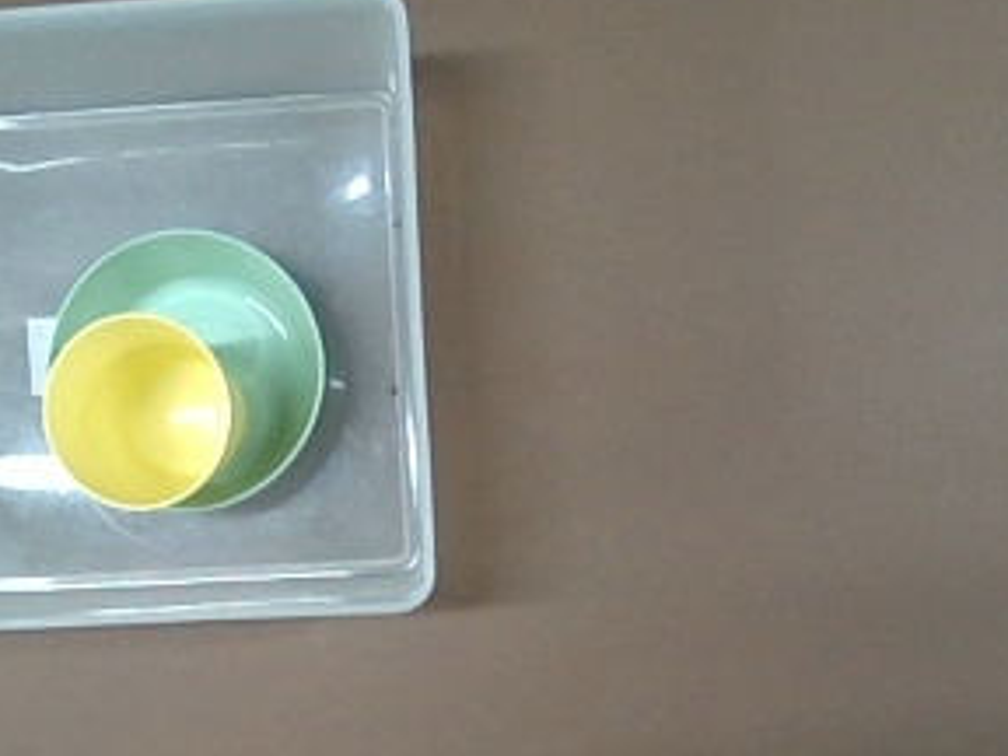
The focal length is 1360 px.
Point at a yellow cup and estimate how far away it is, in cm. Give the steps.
Location: (138, 404)
Opposite edges: (70, 343), (209, 482)
Apparent size = √((209 − 70)² + (482 − 343)²) = 197 px
True size ≈ 7.7 cm
Depth = focal length × true size ÷ apparent size = 1360 × 7.7 ÷ 197 = 53.2 cm
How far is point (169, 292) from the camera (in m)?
0.610
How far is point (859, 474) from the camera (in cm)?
61.3
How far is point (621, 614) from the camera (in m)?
0.620
